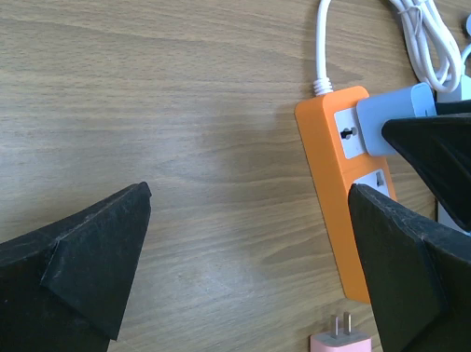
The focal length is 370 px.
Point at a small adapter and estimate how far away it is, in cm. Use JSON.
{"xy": [342, 347], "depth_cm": 23.8}
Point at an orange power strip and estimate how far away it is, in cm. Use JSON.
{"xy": [340, 163], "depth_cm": 24.8}
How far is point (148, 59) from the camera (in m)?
0.216
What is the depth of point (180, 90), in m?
0.225
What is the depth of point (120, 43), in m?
0.208
